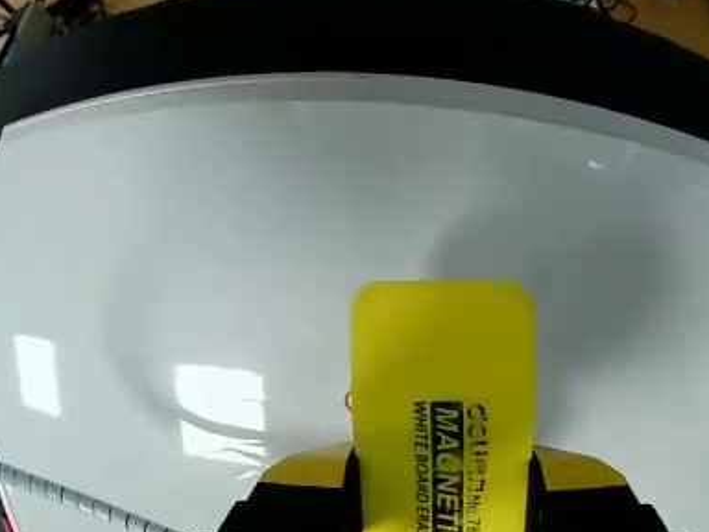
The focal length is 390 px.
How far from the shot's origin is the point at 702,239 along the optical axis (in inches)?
6.08

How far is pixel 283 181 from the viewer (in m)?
0.18

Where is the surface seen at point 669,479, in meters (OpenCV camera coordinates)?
(0.177, 0.128, 0.147)

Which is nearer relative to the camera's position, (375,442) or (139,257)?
(375,442)

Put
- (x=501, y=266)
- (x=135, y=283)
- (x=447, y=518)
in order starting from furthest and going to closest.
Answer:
(x=135, y=283), (x=501, y=266), (x=447, y=518)

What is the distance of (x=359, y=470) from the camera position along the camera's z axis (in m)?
0.10

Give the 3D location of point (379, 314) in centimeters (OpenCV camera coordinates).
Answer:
(0.7, 1.3, 10.6)

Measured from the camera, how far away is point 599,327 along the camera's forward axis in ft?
0.53

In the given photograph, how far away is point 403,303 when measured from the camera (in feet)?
0.35

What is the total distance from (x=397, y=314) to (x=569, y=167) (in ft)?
0.42

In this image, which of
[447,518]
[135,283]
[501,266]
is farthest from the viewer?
[135,283]

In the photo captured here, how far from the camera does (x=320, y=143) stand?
18.1 centimetres

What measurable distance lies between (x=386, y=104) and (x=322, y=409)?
0.15 metres

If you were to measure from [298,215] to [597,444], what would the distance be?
0.618 ft

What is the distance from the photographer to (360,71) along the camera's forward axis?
0.600ft

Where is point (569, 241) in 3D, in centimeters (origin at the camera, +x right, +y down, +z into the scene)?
(10.1, -1.3, 16.4)

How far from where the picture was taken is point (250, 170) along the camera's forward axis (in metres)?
0.18

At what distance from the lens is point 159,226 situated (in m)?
0.19

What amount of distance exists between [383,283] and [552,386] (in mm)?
113

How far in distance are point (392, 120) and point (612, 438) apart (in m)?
0.20

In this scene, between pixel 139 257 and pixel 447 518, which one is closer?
pixel 447 518

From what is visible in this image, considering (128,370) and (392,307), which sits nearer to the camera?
(392,307)
